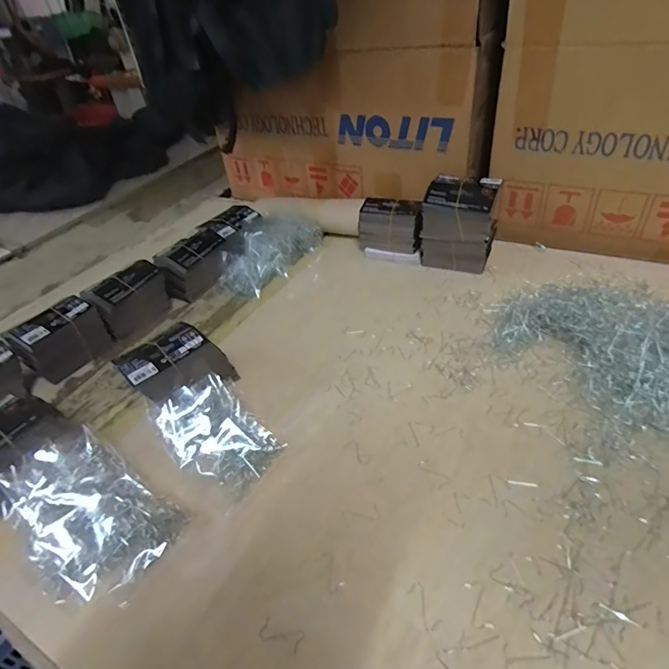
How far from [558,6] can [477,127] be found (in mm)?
178

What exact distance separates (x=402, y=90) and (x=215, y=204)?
536 millimetres

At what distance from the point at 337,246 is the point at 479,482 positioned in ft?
1.71

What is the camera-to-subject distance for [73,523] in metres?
0.41

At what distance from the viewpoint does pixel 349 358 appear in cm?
58.1

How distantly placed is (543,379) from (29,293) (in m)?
0.85

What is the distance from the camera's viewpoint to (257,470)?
0.46m

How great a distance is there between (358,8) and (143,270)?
19.69 inches

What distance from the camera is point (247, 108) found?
2.746 feet

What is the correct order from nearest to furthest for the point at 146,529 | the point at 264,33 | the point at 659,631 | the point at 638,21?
1. the point at 659,631
2. the point at 146,529
3. the point at 638,21
4. the point at 264,33

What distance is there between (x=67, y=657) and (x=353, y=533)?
0.811 ft

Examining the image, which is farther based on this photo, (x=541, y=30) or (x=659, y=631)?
(x=541, y=30)

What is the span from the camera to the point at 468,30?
24.58 inches

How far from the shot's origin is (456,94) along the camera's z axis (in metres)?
0.68

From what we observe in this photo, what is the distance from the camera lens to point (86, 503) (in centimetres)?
42.0

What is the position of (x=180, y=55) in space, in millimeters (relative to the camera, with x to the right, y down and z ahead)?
(-272, -493, 780)

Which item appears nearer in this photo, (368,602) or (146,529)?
(368,602)

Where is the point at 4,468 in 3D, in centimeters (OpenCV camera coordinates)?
(-32.4, 13.2, 43.3)

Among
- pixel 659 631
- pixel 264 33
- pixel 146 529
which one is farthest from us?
pixel 264 33

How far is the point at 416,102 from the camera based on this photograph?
0.71 m

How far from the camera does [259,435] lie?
482 millimetres

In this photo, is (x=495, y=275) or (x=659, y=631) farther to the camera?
(x=495, y=275)

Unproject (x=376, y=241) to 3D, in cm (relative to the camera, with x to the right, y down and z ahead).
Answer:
(7.2, -15.9, 75.6)
